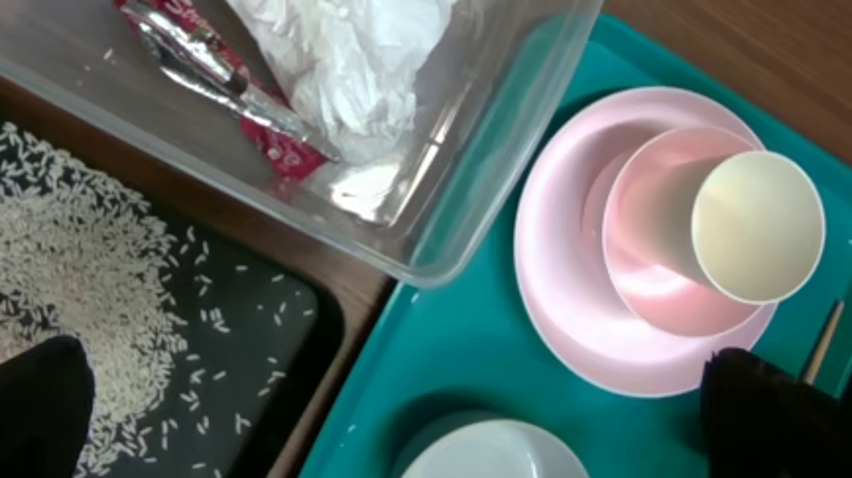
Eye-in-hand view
<question>Does the cup near (x=719, y=215) surpass 4 cm in width?</question>
<answer>yes</answer>
<question>What distance separates the red wrapper from the camera? Answer in a sentence.</question>
<answer>The range from the camera to the red wrapper is 34.3 cm.</answer>
<question>Which one's nearer, the cup near (x=719, y=215) or the pale-pink plate near (x=636, y=360)? Answer in a sentence.</question>
<answer>The cup near (x=719, y=215) and the pale-pink plate near (x=636, y=360) differ in depth, and the closer of them is the cup.</answer>
